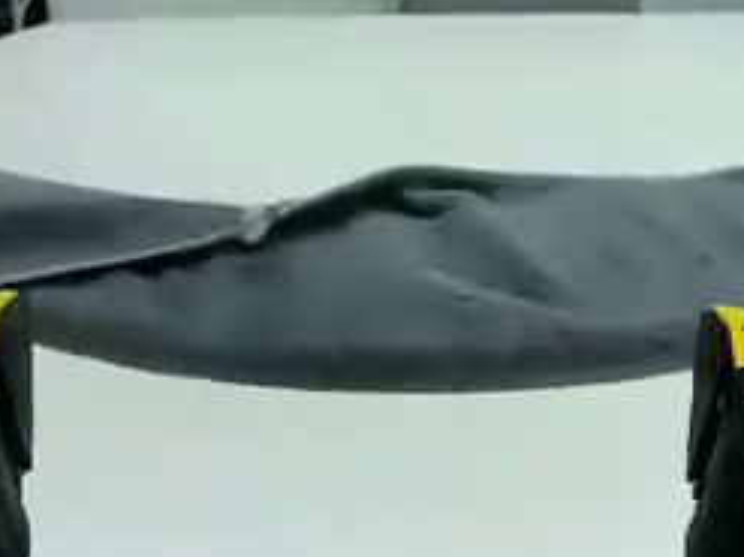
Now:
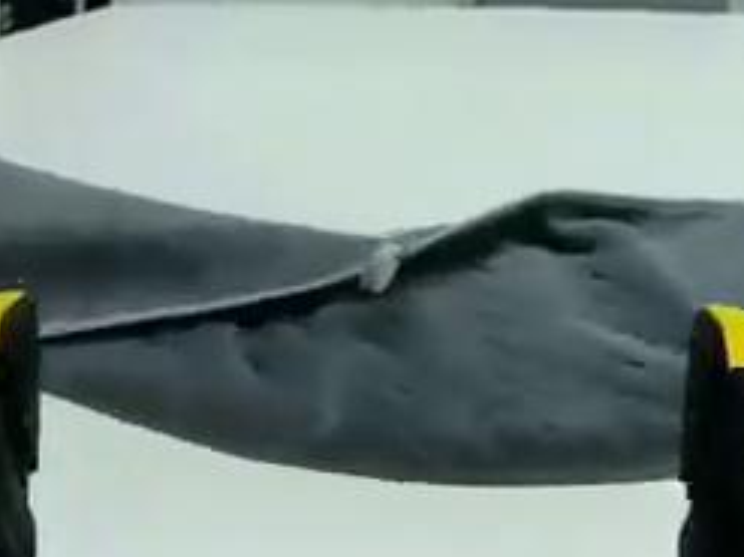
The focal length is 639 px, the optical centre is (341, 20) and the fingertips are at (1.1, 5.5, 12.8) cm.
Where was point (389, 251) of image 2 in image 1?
[258, 212]
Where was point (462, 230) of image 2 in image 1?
[327, 197]
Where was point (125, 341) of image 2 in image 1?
[53, 288]
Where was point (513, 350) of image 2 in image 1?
[374, 292]
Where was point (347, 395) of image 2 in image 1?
[243, 325]
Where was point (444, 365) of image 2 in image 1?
[309, 301]
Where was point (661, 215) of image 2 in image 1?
[510, 186]
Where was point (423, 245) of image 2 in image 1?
[291, 209]
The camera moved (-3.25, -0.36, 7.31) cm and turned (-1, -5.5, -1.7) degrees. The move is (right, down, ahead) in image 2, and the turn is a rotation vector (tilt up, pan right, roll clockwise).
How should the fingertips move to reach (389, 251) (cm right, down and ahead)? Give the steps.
Match in image 1: (258, 212)
Lens distortion: too large to triangulate
Estimated depth ~ 27.8 cm
Right of the camera ~ 2.2 cm
Down from the camera ~ 10.6 cm
Offset = (right, down, depth) - fingertips = (2.2, 10.6, 27.8) - (1.1, 5.5, 12.8) = (1.1, 5.1, 15.0) cm
Is that point where the fingertips would close? no
